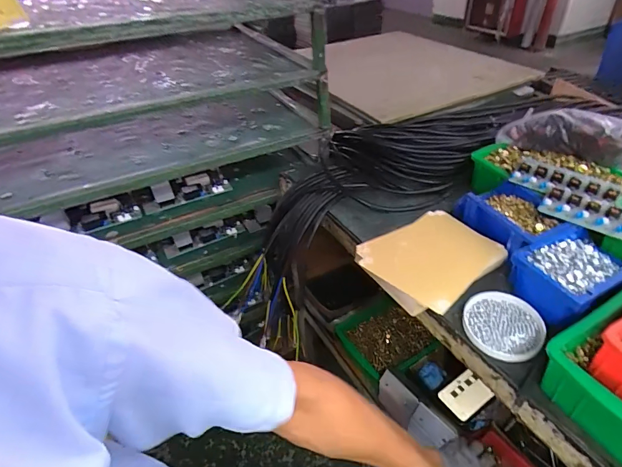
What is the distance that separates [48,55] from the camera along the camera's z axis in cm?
90.2

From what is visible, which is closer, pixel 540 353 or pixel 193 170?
pixel 540 353

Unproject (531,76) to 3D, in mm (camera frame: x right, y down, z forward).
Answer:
(680, -483, 1082)

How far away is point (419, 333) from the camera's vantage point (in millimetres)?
905

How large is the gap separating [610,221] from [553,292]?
0.523 feet

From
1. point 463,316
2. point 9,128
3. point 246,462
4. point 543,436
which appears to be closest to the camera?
point 543,436

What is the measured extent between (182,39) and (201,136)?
33.5 cm

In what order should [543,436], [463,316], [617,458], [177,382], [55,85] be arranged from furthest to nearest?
[55,85] > [463,316] > [543,436] > [617,458] > [177,382]

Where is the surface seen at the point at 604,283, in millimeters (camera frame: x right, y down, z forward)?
(360, 61, 423)

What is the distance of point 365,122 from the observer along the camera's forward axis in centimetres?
91.6

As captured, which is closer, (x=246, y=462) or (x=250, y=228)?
(x=250, y=228)

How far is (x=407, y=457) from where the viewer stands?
1.423 ft

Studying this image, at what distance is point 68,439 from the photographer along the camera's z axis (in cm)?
20.4

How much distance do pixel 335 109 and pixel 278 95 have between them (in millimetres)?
151

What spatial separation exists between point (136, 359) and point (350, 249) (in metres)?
0.452

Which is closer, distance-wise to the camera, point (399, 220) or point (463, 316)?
point (463, 316)

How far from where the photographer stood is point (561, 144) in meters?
0.626

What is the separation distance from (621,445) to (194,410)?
387mm

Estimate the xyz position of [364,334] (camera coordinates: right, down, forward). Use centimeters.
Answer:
(13.4, 24.7, 91.1)

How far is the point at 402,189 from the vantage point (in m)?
0.705

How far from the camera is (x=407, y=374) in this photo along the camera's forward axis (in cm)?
82.6

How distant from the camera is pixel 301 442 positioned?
402 millimetres

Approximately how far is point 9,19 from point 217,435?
1.054 meters
